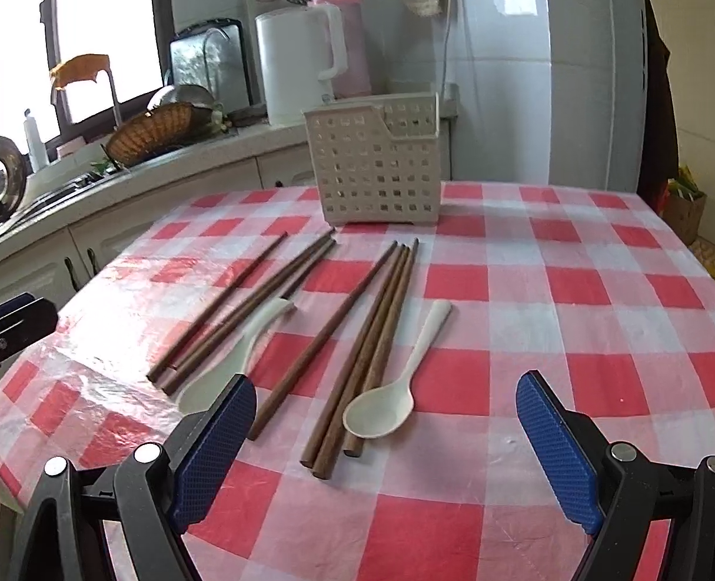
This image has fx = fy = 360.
pixel 103,239 z distance from camera = 64.7 cm
range to pixel 551,567 = 11.8 cm
pixel 515,440 distance from viewpoint = 18.5 cm
straight-line distance pixel 238,165 to pixel 628,543 = 76.3 cm
